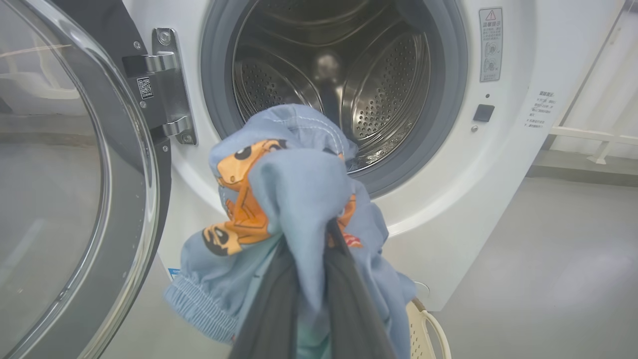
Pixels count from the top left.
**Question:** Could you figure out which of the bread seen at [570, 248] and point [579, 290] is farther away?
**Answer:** I can't tell, because I don't see any bread.

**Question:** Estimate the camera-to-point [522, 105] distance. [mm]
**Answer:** Around 308 millimetres.

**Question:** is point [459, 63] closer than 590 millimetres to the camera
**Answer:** Yep.

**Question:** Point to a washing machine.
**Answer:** [498, 165]

